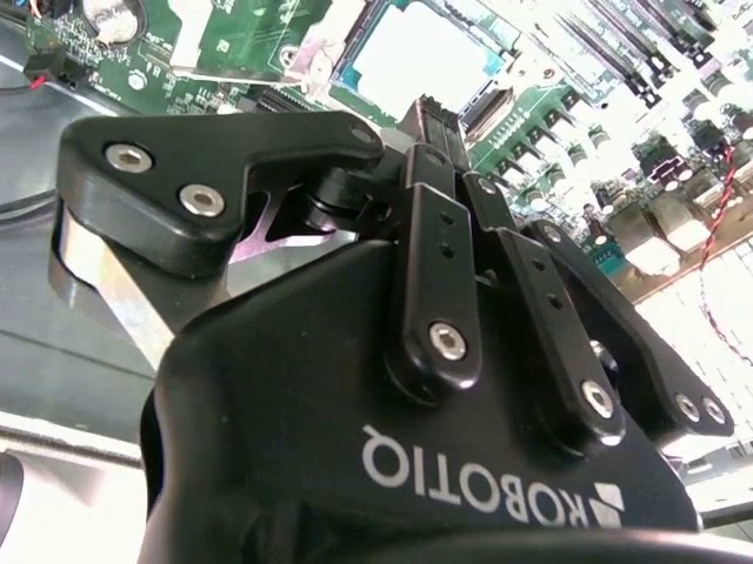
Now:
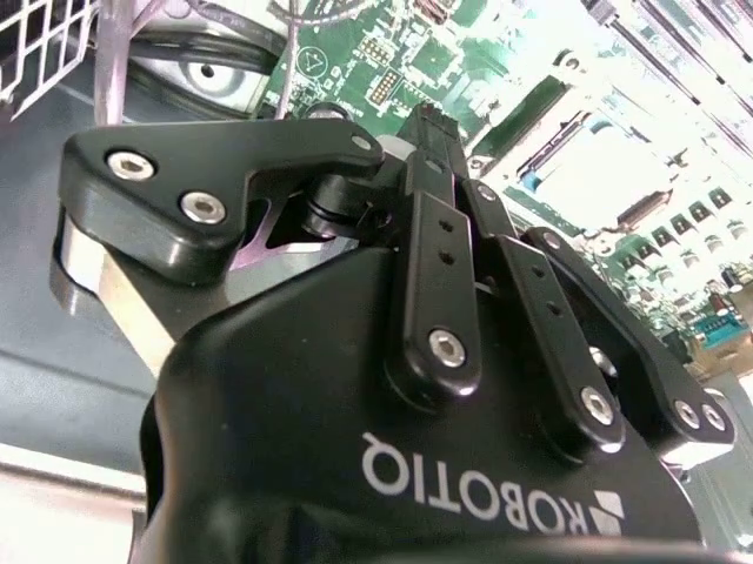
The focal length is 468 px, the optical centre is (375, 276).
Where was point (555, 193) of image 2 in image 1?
[383, 90]
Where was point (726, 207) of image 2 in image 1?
[577, 108]
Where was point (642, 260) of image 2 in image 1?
[503, 178]
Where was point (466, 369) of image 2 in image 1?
on the gripper
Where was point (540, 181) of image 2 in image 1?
[360, 75]
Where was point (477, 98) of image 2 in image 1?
out of view
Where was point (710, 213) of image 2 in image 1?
[561, 117]
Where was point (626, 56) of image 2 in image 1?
out of view
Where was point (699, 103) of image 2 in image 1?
out of view
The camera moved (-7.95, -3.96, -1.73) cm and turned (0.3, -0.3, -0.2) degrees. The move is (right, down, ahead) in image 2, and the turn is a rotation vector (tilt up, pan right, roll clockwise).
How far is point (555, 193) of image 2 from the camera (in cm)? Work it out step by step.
Match in image 1: (383, 90)
Lens distortion: small
Without the rotation = (383, 90) rotated by (-0.3, 0.3, 0.2) degrees = (386, 93)
Shift in x = 386 - 555 = -169 px
Pixels from centre = 386 - 375 = 11 px
Depth = (focal length * move right - pixels from centre * move ahead) / shift = (468 * (-7.95) - 11 * (-1.73)) / (-169) = (-3720.6 - (-19.03)) / (-169) = -3701.57 / (-169) = 21.9 cm
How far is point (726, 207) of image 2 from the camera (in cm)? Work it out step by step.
Match in image 1: (577, 108)
Lens distortion: small
Without the rotation = (577, 108) rotated by (-0.3, 0.3, 0.2) degrees = (580, 111)
Shift in x = 580 - 726 = -146 px
Pixels from centre = 580 - 375 = 205 px
Depth = (focal length * move right - pixels from centre * move ahead) / shift = (468 * (-7.95) - 205 * (-1.73)) / (-146) = (-3720.6 - (-354.65)) / (-146) = -3365.95 / (-146) = 23.1 cm
